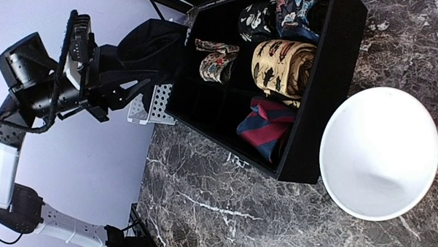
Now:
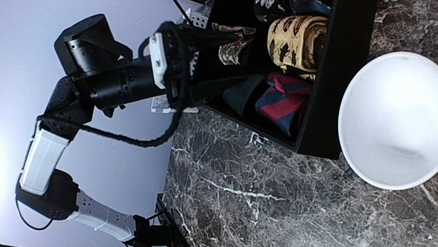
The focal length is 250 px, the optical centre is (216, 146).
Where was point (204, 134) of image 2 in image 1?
[180, 148]
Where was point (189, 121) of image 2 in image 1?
[166, 133]
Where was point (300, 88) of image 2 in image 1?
[283, 116]
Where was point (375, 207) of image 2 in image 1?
[352, 231]
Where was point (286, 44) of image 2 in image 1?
[270, 68]
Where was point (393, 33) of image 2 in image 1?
[378, 63]
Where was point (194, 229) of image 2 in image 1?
[169, 242]
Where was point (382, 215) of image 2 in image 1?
[358, 239]
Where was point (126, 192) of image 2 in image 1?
[100, 201]
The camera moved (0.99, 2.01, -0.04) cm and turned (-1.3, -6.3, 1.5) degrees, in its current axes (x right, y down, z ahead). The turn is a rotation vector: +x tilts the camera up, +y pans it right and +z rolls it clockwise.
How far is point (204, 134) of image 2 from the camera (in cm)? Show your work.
Same point in image 1: (180, 148)
Lens distortion: small
Corrected for the turn = (180, 148) rotated by (1.3, 6.3, -1.5) degrees = (208, 143)
Parallax in y = 143 − 134 = 9 px, too small to triangulate
Estimated depth ≈ 61.1 cm
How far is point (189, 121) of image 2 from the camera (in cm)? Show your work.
Same point in image 1: (166, 133)
Lens distortion: small
Corrected for the turn = (166, 133) rotated by (1.3, 6.3, -1.5) degrees = (194, 128)
Parallax in y = 128 − 121 = 7 px, too small to triangulate
Estimated depth ≈ 70.8 cm
